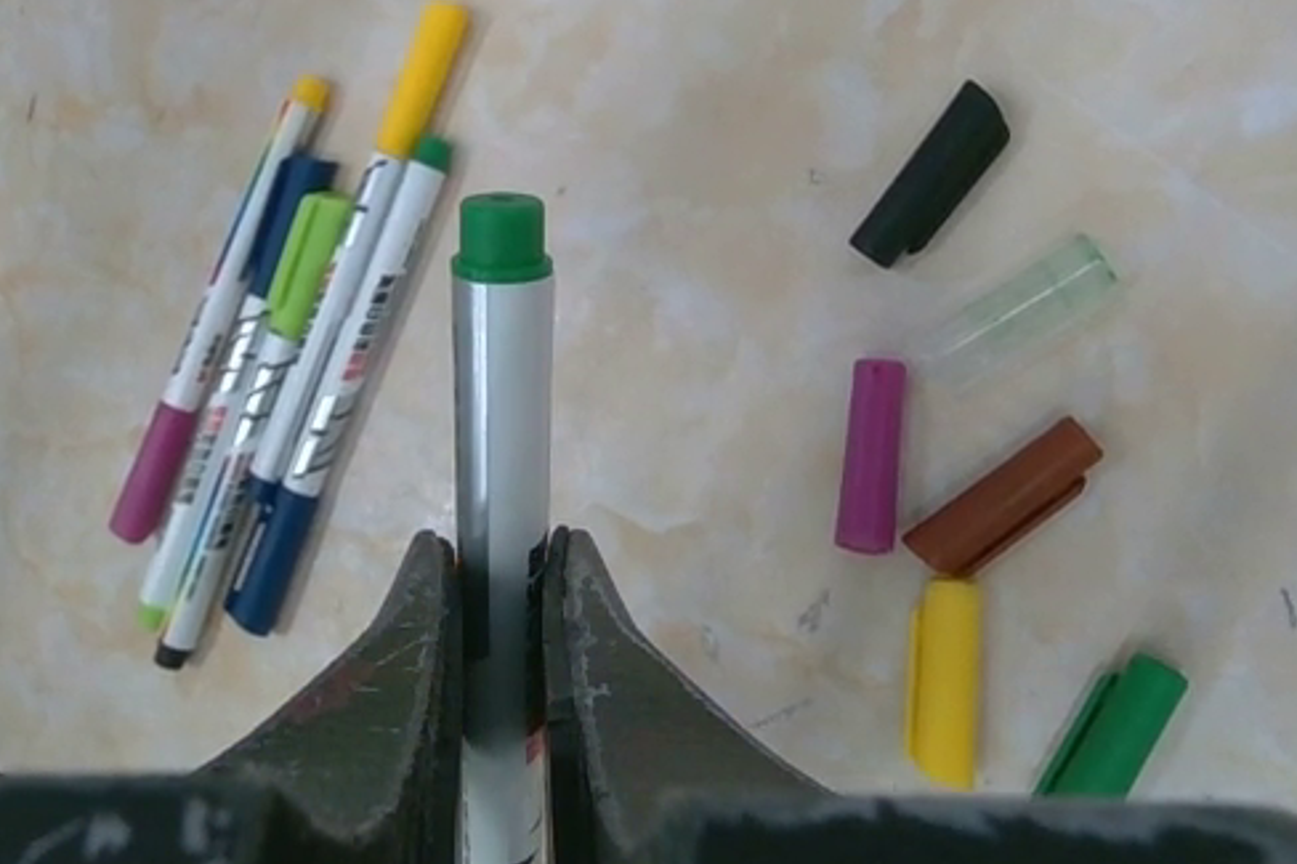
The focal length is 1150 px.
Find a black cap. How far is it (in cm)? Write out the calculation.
Location: (966, 142)
Opposite edges: (877, 261), (993, 102)
Apparent size = √((993 − 877)² + (261 − 102)²) = 197 px
True size ≈ 4.0 cm
Depth = focal length × true size ÷ apparent size = 1150 × 4.0 ÷ 197 = 23.4 cm
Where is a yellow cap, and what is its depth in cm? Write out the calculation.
Location: (442, 27)
Opposite edges: (392, 156), (451, 2)
Apparent size = √((451 − 392)² + (156 − 2)²) = 165 px
True size ≈ 4.2 cm
Depth = focal length × true size ÷ apparent size = 1150 × 4.2 ÷ 165 = 29.3 cm
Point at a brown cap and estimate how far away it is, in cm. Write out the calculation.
Location: (1037, 482)
Opposite edges: (928, 562), (1093, 441)
Apparent size = √((1093 − 928)² + (562 − 441)²) = 205 px
True size ≈ 4.0 cm
Depth = focal length × true size ÷ apparent size = 1150 × 4.0 ÷ 205 = 22.4 cm
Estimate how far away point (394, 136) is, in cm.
30.0
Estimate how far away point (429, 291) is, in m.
0.303
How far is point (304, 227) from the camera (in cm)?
30.5
